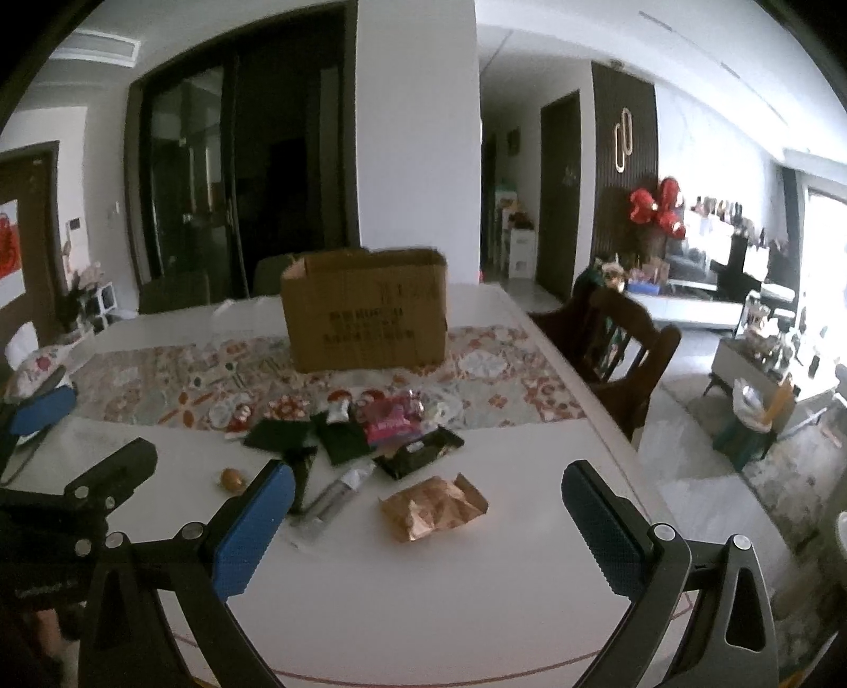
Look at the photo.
<question>Depth of the pink bag near <395, 416> from the viewer (centimeters)? Number only.</question>
<answer>35.3</answer>
<question>I'm about to grab the open cardboard box near <366, 310>. How wide is it (centimeters)? Number only.</question>
<answer>22.9</answer>
<question>I'd like the distance from the camera to the crinkled copper packet near <432, 506>. (in centimeters) Number only.</question>
<answer>23.8</answer>
<question>distance camera the small round brown sweet near <232, 478>
(in centimeters) Number only.</question>
<answer>27.2</answer>
